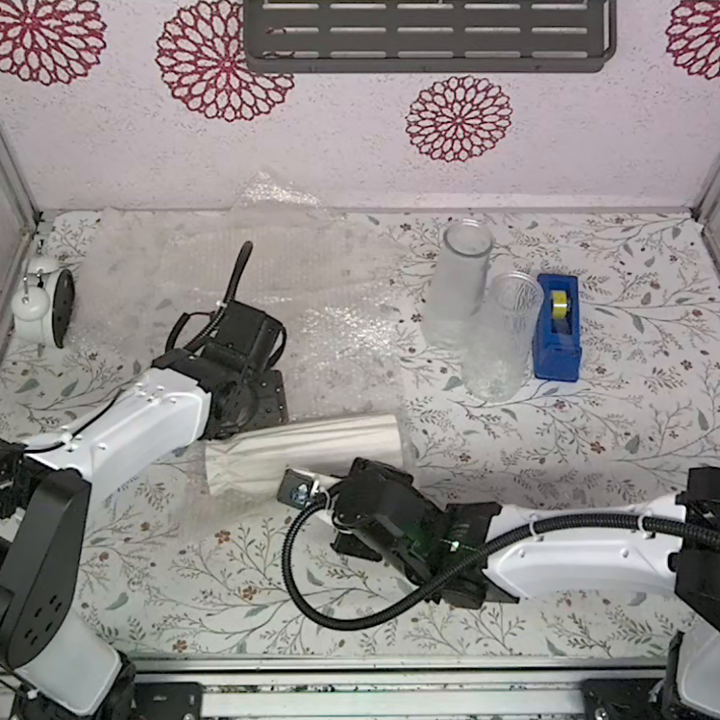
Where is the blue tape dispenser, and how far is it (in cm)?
(557, 351), 98.1 cm
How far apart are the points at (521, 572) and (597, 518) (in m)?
0.085
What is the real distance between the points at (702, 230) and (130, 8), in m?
1.005
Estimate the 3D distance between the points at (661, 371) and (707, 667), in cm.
51.3
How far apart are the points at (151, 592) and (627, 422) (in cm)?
65.7
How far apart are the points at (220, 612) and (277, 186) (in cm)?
67.4
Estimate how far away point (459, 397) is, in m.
1.017
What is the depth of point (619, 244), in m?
1.198
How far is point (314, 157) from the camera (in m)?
1.203
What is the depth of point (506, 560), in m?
0.582
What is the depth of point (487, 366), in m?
0.947
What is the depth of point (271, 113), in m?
1.131
